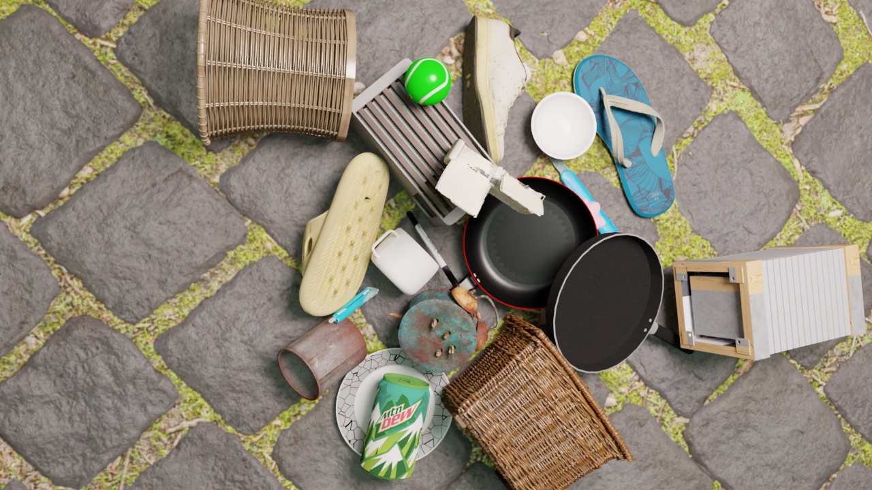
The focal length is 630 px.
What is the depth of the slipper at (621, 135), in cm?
104.5
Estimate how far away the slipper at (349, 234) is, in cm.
96.5
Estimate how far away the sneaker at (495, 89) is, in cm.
100.3
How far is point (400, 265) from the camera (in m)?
0.931
